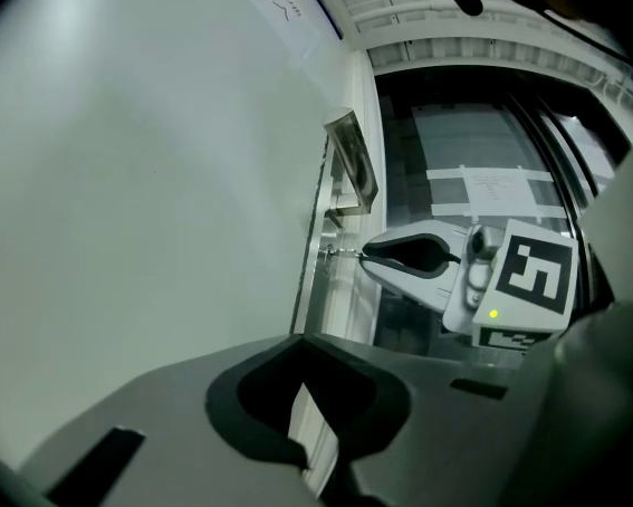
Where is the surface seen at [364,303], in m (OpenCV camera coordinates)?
(0.084, 0.086, 0.284)

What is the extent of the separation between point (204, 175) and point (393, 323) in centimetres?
58.5

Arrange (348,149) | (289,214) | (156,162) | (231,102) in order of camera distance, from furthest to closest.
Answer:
(289,214) → (348,149) → (231,102) → (156,162)

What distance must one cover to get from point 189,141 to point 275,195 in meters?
0.080

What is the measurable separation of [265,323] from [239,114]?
0.557ft

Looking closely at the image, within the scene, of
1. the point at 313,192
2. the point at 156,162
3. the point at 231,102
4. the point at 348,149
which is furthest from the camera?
the point at 313,192

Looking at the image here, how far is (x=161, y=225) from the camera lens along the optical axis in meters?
0.064

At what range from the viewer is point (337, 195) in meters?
0.210

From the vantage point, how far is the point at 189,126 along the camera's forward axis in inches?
2.67

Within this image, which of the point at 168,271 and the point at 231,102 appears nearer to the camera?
the point at 168,271

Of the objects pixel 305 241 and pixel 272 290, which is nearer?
pixel 272 290

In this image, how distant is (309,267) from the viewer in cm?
18.7

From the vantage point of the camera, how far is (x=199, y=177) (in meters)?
0.080

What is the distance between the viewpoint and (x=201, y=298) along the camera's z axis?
0.085 metres

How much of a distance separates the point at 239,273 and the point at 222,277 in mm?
14

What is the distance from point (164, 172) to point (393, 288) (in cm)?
20.4

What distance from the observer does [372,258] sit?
0.614ft

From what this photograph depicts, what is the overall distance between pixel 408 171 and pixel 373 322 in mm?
701

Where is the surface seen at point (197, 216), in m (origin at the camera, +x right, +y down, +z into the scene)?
(-0.068, -0.022, 0.081)

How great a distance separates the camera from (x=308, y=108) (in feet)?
0.597

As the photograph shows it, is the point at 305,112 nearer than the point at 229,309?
No

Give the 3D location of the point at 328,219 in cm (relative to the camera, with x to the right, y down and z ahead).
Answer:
(1.6, -4.3, 21.0)

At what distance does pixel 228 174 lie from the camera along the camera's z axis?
0.097 metres
